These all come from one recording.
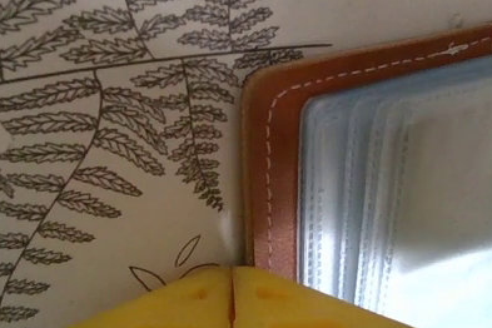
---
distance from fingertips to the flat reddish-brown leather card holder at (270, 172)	3 cm.
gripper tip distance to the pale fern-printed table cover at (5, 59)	6 cm.
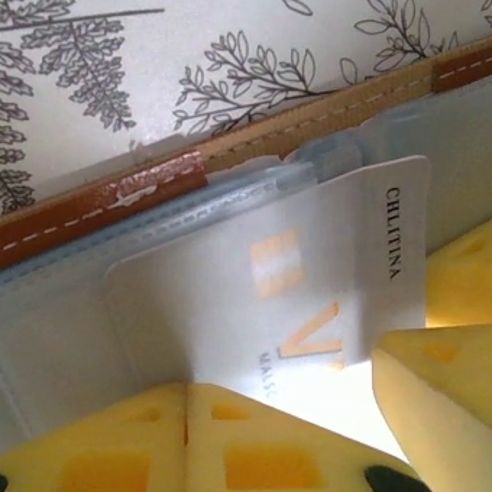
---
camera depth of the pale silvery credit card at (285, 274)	9 cm.
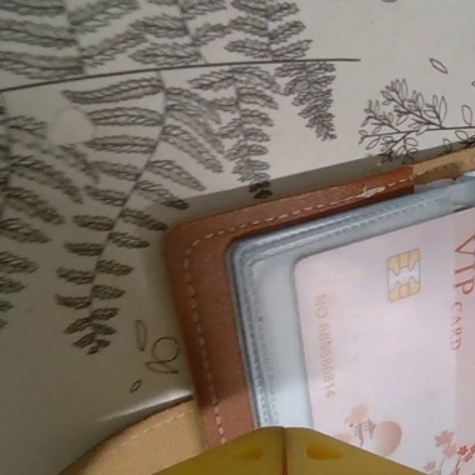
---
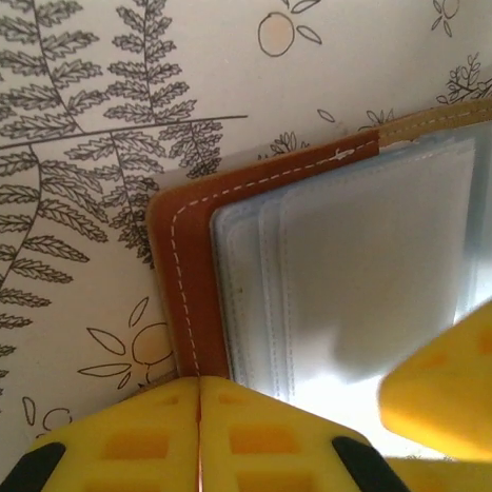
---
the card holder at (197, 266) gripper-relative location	Left 0 cm; up 3 cm; forward 0 cm.
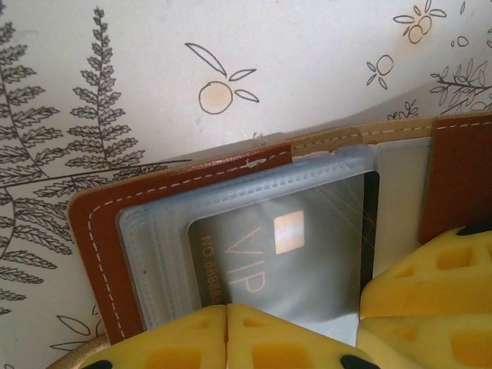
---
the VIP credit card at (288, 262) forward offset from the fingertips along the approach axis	1 cm.
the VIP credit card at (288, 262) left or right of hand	Right.
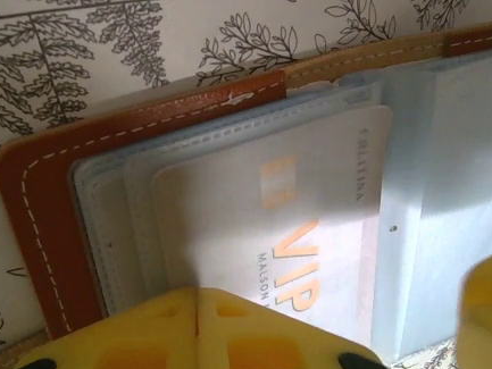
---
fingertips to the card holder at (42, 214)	Left 3 cm; up 3 cm; back 1 cm.
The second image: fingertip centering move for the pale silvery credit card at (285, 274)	Right 2 cm; up 2 cm.
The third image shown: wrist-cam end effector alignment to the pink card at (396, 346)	Right 3 cm; up 0 cm.
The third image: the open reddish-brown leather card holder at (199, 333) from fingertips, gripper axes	Left 2 cm; up 2 cm; forward 2 cm.
